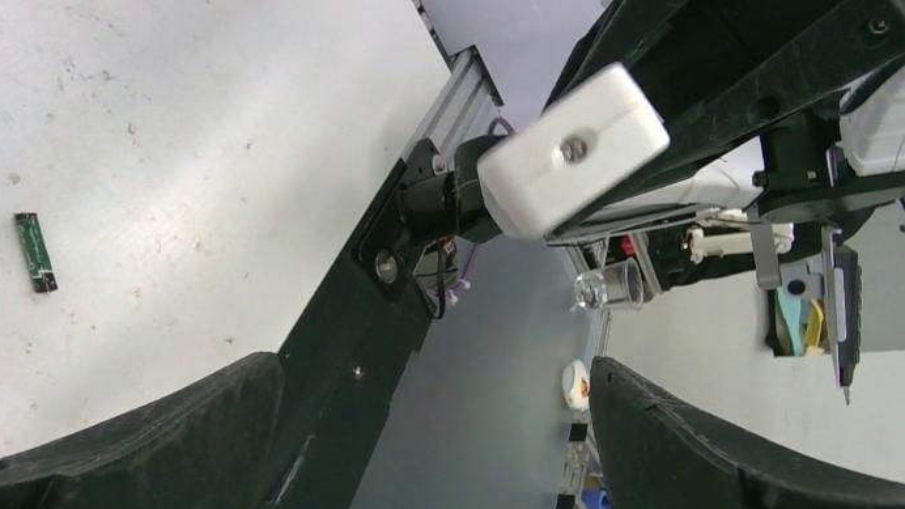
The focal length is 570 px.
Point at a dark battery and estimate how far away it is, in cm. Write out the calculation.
Position in the image: (26, 221)
Edge pixels: (24, 214), (46, 292)
Size in the image = √((46 − 24)² + (292 − 214)²) = 81 px
Real size ≈ 4.2 cm
Distance from the camera = focal length × real size ÷ size in the image = 570 × 4.2 ÷ 81 = 29.6 cm
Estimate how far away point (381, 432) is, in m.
0.518
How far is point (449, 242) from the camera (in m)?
0.652
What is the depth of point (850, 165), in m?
0.435
